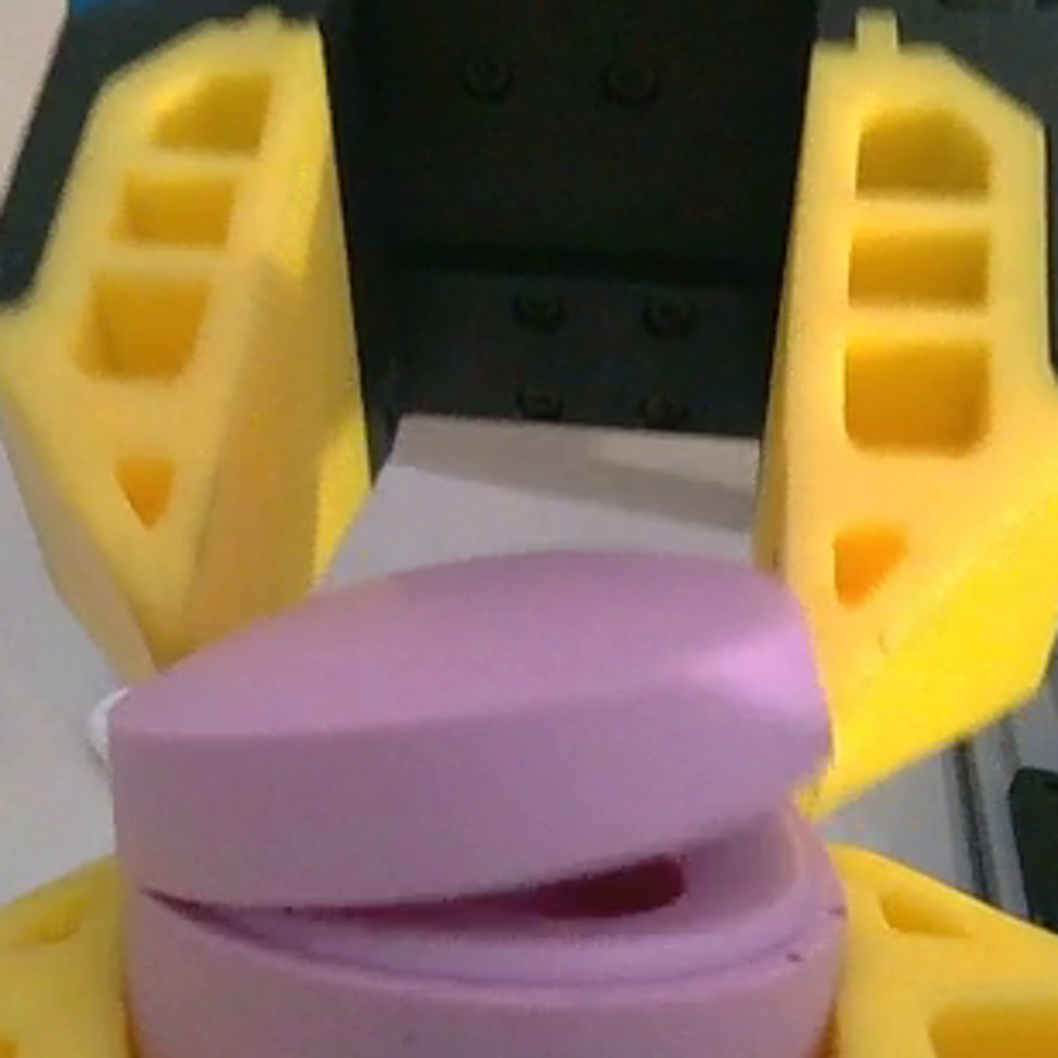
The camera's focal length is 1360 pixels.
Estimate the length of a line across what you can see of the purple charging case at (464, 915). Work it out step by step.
Real span ≈ 3.7 cm
Edges: (124, 939), (837, 890)
Span in the image = √((837 - 124)² + (939 - 890)²) = 715 px
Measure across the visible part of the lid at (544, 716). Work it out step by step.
Real span ≈ 3.6 cm
Edges: (115, 788), (816, 671)
Span in the image = √((816 - 115)² + (788 - 671)²) = 711 px
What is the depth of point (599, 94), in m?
0.149
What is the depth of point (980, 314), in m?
0.103
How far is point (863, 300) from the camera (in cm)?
11.2
